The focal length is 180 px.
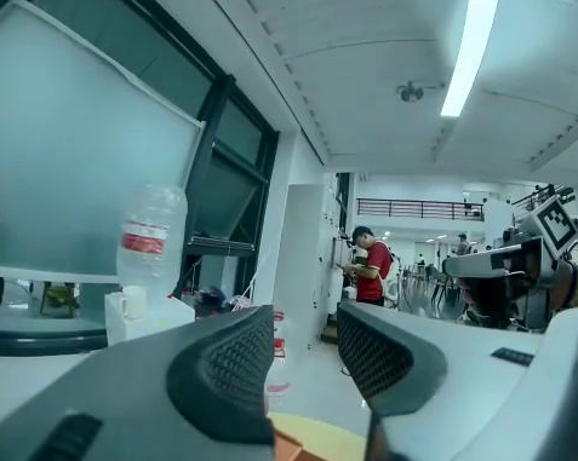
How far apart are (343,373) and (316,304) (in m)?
0.747

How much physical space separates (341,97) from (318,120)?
52.9 centimetres

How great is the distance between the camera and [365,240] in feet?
5.788

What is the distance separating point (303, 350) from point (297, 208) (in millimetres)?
1449

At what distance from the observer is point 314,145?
2576 millimetres

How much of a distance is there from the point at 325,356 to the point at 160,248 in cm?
200.6

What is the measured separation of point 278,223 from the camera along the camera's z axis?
1969 mm

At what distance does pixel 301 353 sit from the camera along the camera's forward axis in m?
1.652

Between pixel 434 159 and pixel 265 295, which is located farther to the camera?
pixel 434 159

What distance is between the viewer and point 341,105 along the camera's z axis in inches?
73.98

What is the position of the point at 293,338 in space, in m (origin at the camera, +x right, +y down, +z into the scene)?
(0.038, 1.086, 1.707)

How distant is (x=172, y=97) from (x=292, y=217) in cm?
153.5

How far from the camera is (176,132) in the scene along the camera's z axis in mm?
1112

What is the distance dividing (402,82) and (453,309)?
12.417 feet

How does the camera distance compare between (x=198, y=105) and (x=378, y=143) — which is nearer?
(x=198, y=105)

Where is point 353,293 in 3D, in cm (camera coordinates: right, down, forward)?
(131.3, 132.3, 357.2)

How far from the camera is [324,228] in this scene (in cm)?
187.0

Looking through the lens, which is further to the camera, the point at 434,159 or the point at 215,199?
the point at 434,159

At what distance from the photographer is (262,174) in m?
1.981

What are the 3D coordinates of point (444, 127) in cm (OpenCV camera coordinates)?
(200.2, -131.9, 169.0)

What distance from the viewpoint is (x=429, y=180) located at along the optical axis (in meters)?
4.986

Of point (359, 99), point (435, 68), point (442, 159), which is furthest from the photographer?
point (442, 159)

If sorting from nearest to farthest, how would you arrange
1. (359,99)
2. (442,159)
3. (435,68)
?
(435,68) < (359,99) < (442,159)
